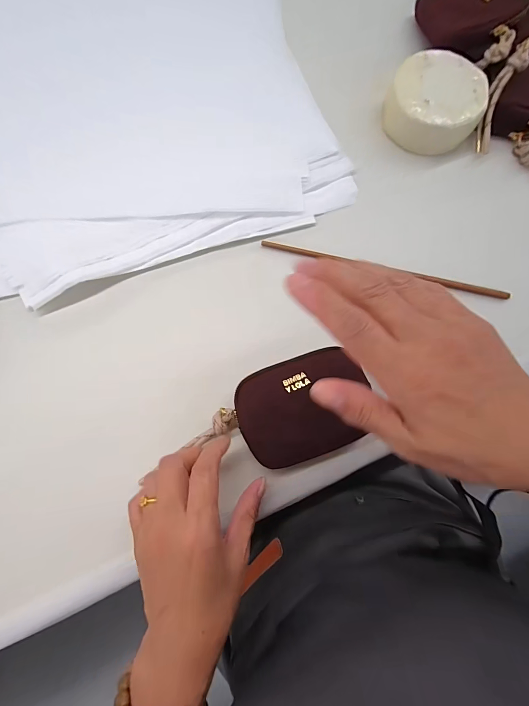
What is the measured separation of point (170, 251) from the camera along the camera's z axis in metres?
0.318

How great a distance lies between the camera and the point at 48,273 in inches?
11.78

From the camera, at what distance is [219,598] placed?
0.203 meters

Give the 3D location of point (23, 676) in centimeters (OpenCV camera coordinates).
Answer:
(-76.3, 102.4, 101.7)

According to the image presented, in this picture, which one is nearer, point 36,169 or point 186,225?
point 186,225

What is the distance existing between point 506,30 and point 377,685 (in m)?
0.544

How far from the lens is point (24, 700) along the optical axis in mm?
1006

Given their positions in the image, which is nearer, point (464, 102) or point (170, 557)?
point (170, 557)

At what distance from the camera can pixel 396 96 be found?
32.7cm

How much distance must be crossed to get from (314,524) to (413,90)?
44.6cm

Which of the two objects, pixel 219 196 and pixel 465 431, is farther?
pixel 219 196

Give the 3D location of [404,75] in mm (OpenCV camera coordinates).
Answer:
(142, -281, 327)

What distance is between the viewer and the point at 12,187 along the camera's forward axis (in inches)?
16.14

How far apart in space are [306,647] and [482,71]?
0.517m

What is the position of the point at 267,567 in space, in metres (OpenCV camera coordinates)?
(0.003, 0.213, 0.319)

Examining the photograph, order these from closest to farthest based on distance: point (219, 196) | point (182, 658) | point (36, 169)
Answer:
point (182, 658)
point (36, 169)
point (219, 196)

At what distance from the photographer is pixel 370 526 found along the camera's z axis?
1.032ft

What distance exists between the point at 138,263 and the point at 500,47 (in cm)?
41.9

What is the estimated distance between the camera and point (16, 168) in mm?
413

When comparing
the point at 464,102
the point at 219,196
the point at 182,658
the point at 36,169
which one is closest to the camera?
the point at 182,658

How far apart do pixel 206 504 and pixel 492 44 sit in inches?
19.84

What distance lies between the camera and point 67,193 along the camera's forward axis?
46.3cm

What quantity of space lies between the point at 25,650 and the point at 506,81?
1.749m
